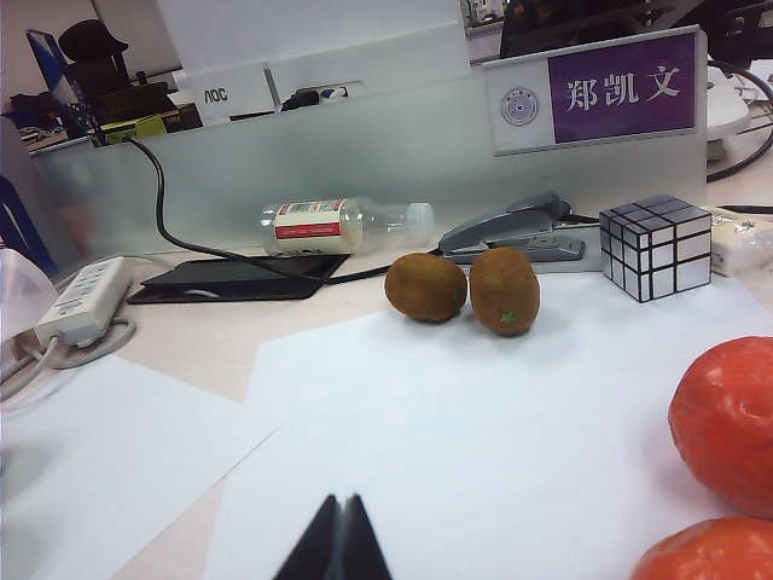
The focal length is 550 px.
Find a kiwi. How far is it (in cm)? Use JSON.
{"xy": [425, 284], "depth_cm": 44.5}
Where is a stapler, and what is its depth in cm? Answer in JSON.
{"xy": [540, 226], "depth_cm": 49.9}
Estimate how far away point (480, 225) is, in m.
0.520
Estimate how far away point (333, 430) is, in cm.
37.2
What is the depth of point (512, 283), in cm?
39.7
